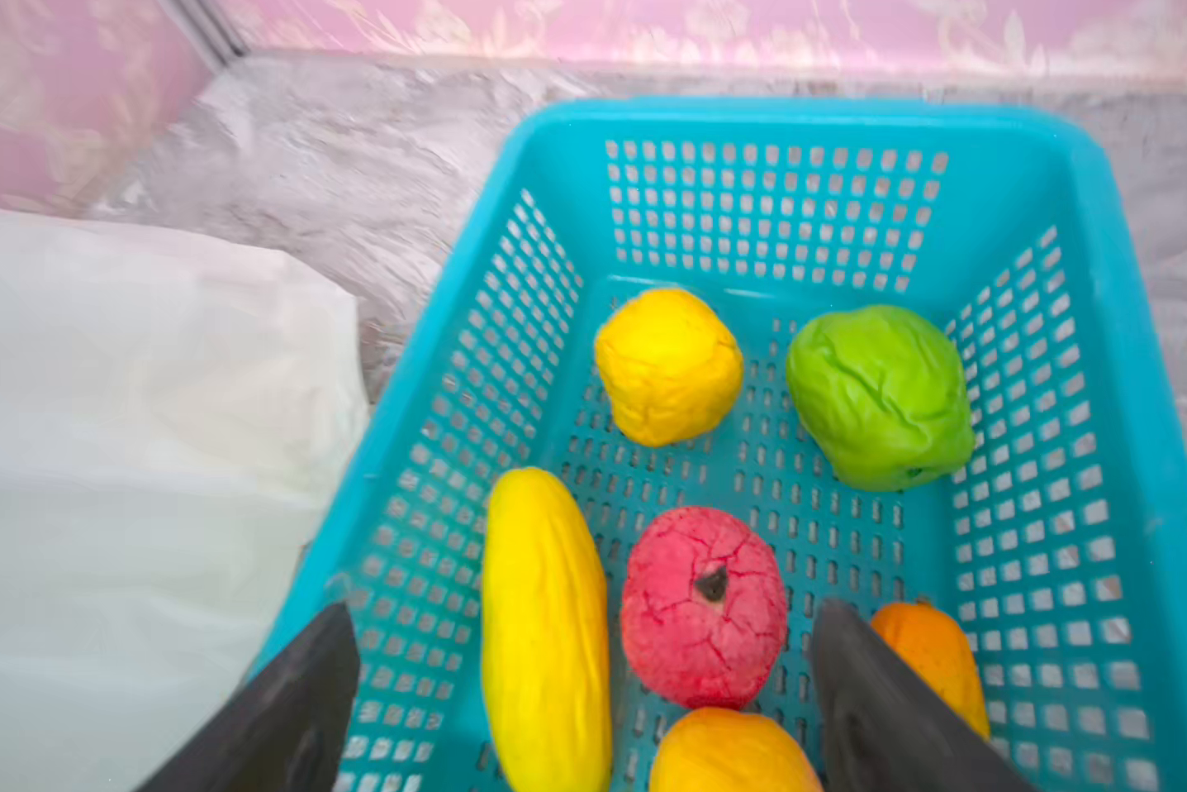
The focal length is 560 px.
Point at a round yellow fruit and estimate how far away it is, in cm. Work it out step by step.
Pixel: (670, 366)
Edges: (604, 386), (736, 342)
Size in the image = √((736 − 604)² + (386 − 342)²) = 139 px
Physical size ≈ 6.4 cm
Depth = focal length × physical size ÷ size in the image = 560 × 6.4 ÷ 139 = 25.8 cm
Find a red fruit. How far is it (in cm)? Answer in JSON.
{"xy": [703, 604], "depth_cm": 20.3}
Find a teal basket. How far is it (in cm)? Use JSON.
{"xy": [810, 114], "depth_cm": 26.5}
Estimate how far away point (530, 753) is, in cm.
20.1
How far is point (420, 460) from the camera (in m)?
0.232
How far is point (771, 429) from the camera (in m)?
0.293
